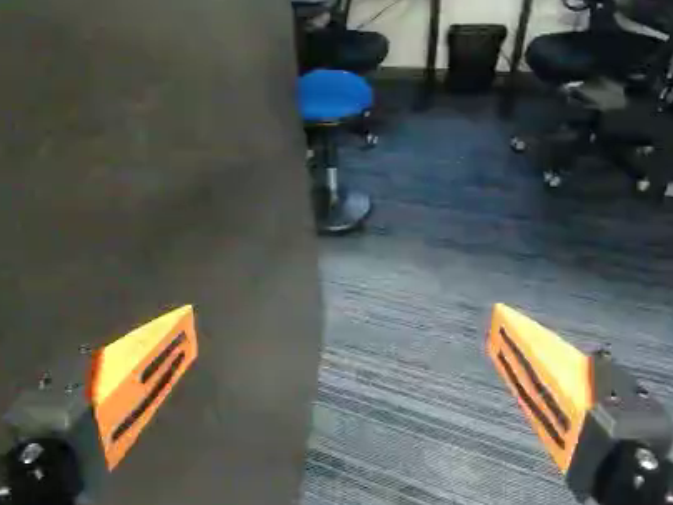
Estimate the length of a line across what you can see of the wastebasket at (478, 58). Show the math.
Actual size ~ 32.5 cm
Endpoints: (448, 58), (498, 59)
Size in pixels = sqrt((498 - 448)**2 + (59 - 58)**2) = 50 px
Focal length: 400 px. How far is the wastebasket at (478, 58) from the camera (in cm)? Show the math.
Depth = focal length * actual size / size in pixels = 400 * 32.5 / 50 = 260.0 cm
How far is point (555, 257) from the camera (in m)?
1.452
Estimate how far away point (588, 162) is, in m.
1.941
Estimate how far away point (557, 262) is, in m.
1.431
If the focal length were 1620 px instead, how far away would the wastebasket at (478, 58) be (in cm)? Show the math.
Depth = focal length * actual size / size in pixels = 1620 * 32.5 / 50 = 1053.0 cm
